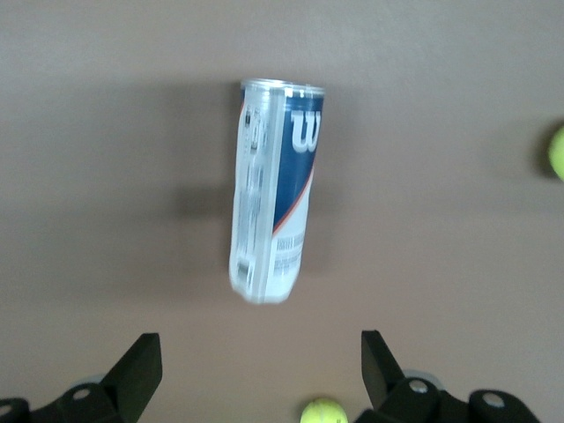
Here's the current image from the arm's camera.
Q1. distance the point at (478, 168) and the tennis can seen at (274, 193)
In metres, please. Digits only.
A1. 0.220

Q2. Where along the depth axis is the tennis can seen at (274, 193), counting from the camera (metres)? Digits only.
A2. 0.297

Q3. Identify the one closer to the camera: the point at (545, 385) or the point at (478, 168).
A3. point at (478, 168)

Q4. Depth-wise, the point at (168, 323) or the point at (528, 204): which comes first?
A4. point at (528, 204)

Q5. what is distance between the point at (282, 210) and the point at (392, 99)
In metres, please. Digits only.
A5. 0.154

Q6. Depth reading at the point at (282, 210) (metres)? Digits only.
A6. 0.304

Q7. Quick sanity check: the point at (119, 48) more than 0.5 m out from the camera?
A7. no

